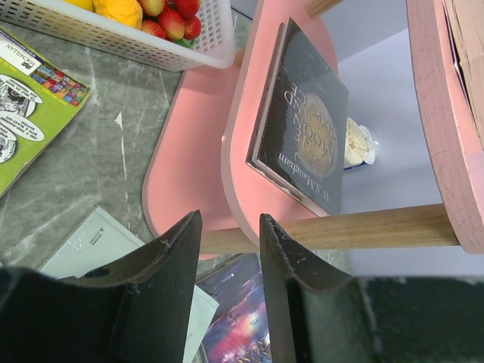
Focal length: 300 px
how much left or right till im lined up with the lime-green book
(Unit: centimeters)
Left: 21.1 cm.
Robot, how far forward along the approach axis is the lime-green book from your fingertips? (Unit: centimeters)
18.6 cm.
